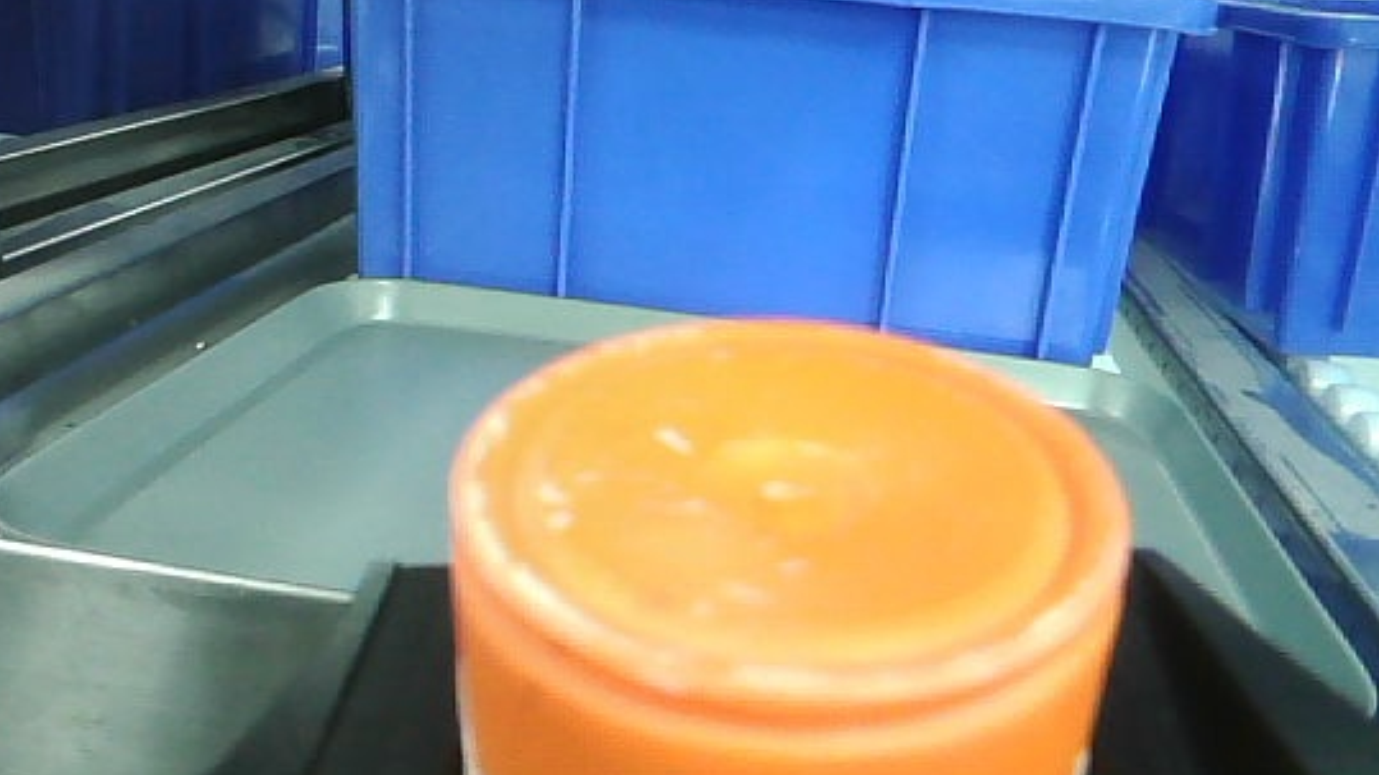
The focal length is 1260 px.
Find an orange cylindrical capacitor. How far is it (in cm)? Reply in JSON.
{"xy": [794, 543], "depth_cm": 8.1}
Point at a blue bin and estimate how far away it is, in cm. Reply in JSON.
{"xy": [748, 134], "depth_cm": 51.4}
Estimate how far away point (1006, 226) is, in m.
0.521
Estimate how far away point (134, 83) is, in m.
0.815
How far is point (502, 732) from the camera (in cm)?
7.7
